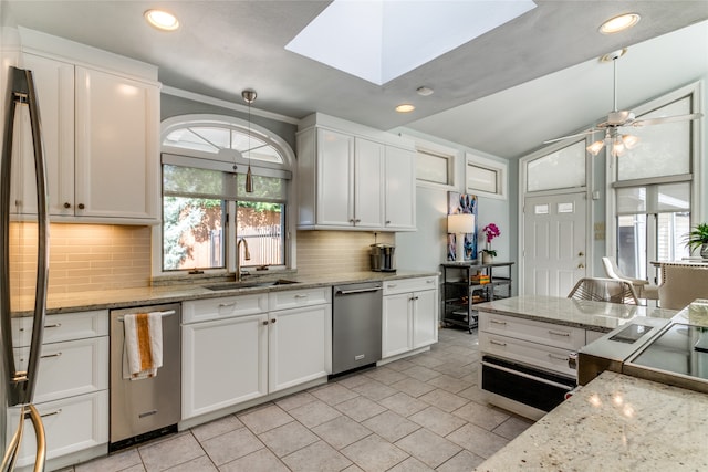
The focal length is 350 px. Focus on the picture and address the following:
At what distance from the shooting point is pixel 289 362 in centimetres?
285

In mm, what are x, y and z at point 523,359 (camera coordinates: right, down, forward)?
(1129, 823, 2301)

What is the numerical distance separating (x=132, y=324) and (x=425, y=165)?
4.05 meters

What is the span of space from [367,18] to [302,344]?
2.67 metres

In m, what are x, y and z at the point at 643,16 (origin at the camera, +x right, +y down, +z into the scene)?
(1.61, -1.22, 1.92)

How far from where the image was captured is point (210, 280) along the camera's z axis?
3.06 m

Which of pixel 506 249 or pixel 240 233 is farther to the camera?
pixel 506 249

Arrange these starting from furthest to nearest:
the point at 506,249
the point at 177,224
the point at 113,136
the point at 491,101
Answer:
1. the point at 506,249
2. the point at 491,101
3. the point at 177,224
4. the point at 113,136

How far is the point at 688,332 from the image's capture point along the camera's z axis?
4.04 feet

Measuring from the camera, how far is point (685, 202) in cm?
485

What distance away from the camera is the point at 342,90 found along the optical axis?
2.91 metres

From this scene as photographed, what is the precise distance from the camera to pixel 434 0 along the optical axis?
2.38 metres

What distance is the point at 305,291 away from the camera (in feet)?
9.72

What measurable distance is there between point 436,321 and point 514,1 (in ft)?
10.4

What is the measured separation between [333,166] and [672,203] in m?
4.99

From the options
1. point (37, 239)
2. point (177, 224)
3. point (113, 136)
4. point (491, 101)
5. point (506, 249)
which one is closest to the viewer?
point (37, 239)

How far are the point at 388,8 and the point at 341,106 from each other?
0.89 m

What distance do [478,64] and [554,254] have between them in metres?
4.55

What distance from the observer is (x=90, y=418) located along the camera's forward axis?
2.01m

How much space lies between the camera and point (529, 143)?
586cm

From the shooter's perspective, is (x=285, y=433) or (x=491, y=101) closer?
(x=285, y=433)

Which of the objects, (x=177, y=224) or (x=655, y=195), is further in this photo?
(x=655, y=195)

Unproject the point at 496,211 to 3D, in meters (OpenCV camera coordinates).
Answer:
(2.52, -0.43, 6.14)
